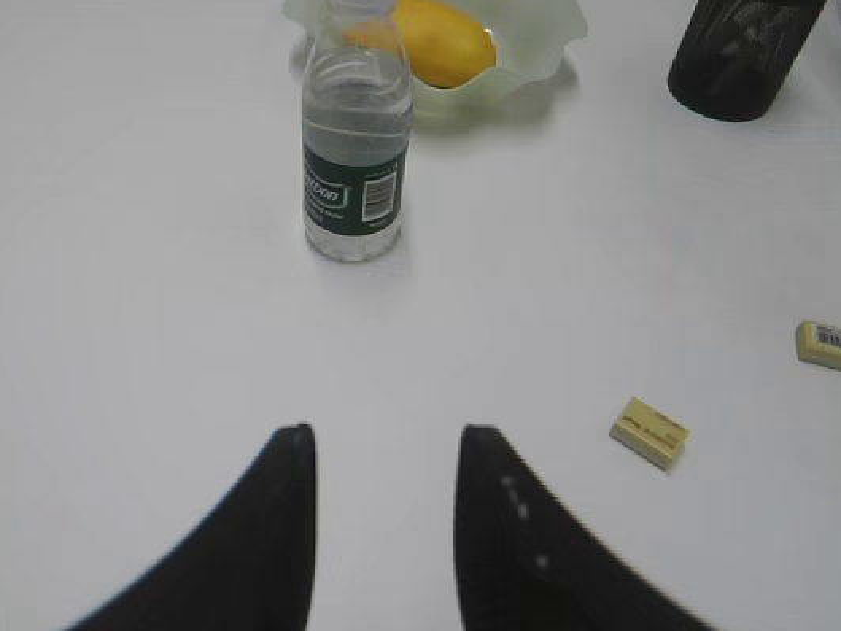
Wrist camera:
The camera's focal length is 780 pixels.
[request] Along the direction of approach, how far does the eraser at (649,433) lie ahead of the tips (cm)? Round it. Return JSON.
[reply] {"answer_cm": 24}
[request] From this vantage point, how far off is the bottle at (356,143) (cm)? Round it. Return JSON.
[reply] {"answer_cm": 40}
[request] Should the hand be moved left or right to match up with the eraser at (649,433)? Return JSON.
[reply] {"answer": "right"}
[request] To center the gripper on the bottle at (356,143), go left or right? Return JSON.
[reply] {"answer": "left"}
